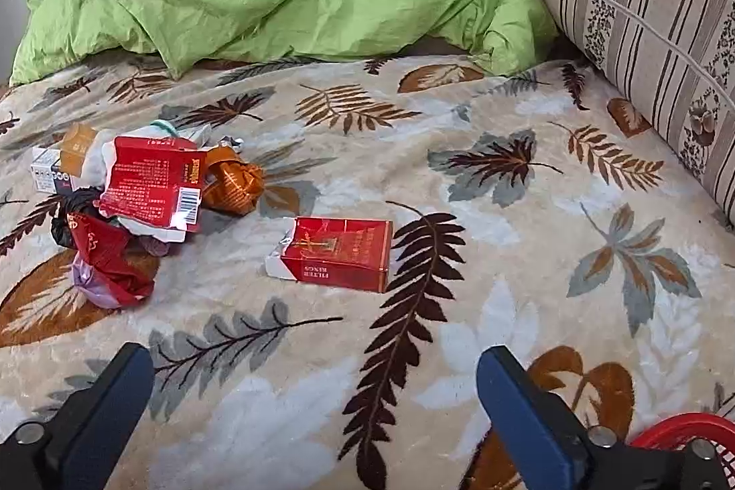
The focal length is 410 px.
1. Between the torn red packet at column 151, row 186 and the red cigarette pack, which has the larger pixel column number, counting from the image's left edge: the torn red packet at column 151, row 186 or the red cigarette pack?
The red cigarette pack
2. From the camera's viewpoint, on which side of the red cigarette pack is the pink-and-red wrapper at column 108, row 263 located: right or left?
Left
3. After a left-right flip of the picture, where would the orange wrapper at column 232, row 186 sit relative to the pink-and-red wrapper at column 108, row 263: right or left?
Left
